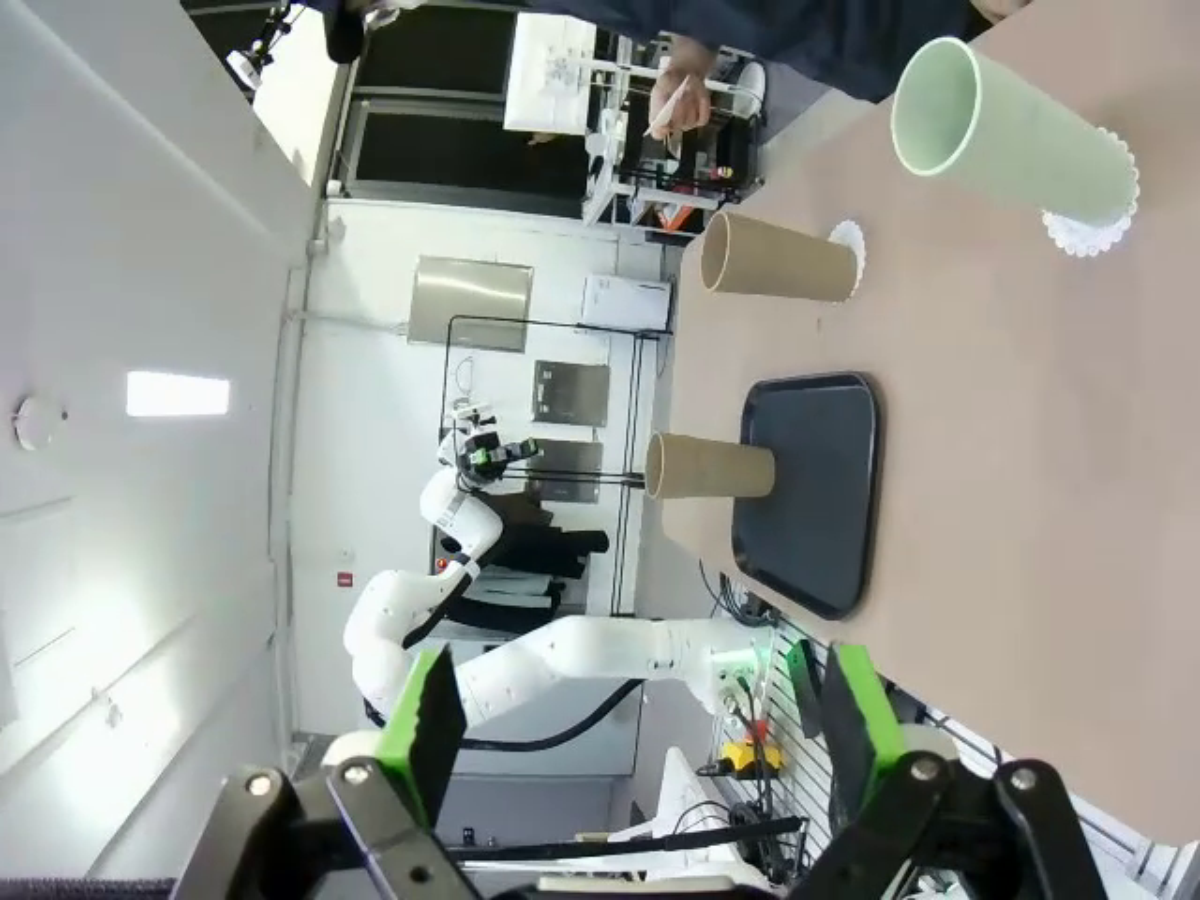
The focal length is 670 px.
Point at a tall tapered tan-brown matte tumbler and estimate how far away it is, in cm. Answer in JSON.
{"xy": [685, 467], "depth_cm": 82.1}
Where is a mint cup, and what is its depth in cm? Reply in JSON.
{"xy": [994, 117], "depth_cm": 27.6}
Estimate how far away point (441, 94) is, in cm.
448.2
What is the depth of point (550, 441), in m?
4.717
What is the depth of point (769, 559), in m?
0.858
